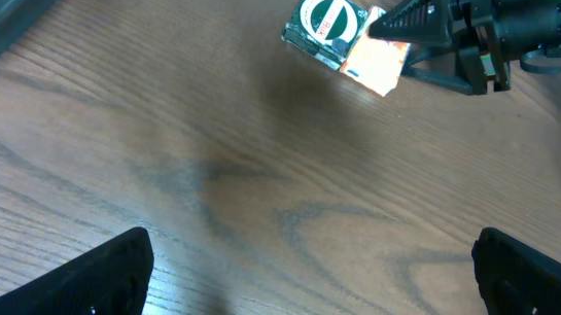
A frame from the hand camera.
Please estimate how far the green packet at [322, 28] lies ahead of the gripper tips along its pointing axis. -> 24.3 centimetres
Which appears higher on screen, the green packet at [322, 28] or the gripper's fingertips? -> the green packet at [322, 28]
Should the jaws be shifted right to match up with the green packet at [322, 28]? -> yes
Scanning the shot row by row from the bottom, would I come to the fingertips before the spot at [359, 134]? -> yes
